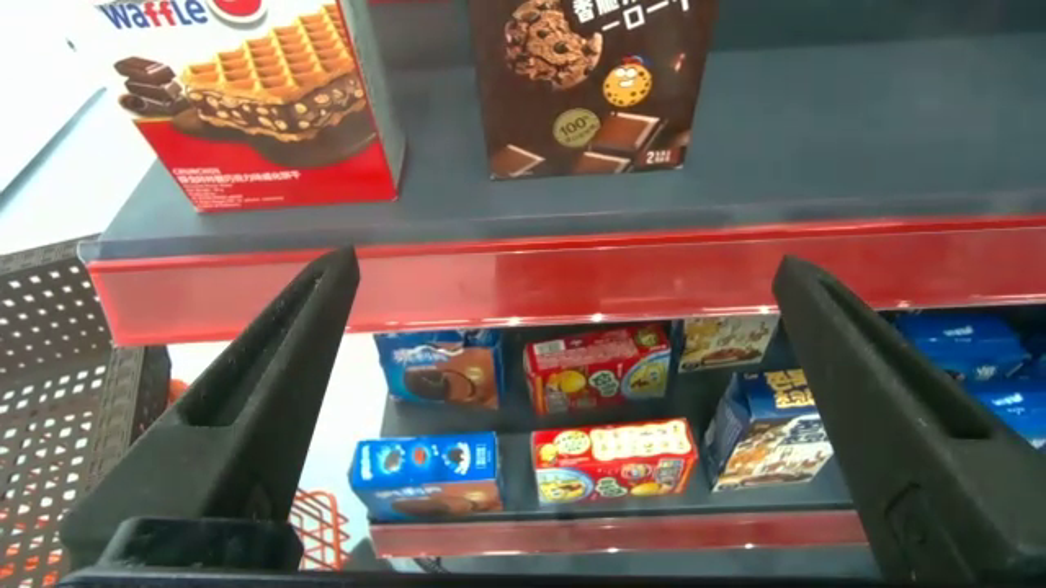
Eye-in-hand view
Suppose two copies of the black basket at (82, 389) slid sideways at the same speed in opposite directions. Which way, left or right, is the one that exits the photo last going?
right
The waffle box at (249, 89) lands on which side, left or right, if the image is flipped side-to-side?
right
